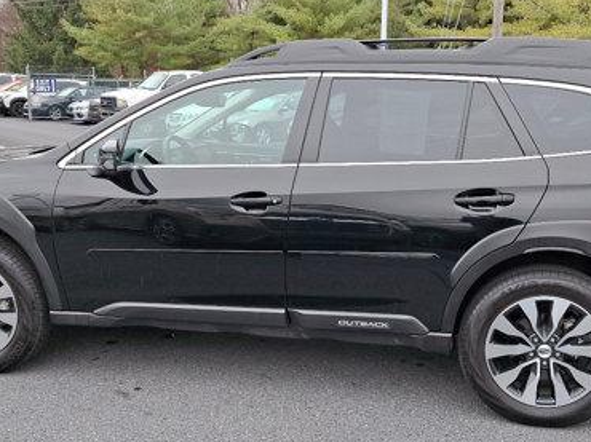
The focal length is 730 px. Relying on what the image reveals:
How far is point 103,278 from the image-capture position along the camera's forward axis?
155 inches

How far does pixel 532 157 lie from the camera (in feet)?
11.2

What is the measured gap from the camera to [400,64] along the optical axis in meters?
3.68

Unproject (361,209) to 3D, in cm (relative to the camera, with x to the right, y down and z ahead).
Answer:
(32, -5, 351)

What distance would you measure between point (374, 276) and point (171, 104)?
55.2 inches

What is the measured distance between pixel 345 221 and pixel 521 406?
4.03 feet

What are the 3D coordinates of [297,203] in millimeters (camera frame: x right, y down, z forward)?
(14, -84, 3588)

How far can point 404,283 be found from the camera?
11.6 ft

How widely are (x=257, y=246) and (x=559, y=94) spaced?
64.4 inches

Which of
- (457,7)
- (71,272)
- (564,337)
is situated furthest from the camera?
(457,7)

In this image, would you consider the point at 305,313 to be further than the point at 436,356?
No

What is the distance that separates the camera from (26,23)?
157ft

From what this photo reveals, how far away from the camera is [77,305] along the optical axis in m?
4.00

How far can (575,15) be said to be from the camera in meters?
21.8

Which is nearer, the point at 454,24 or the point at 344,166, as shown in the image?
the point at 344,166

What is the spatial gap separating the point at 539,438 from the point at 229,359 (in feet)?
6.01

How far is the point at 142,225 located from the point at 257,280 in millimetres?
662

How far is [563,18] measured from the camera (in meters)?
22.0

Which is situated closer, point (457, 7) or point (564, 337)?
point (564, 337)

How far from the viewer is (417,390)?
3.91 metres

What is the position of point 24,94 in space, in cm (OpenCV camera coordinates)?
(-1071, -498, 2980)

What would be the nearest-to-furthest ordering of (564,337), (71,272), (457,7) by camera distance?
1. (564,337)
2. (71,272)
3. (457,7)

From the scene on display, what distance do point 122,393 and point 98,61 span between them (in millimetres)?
36134
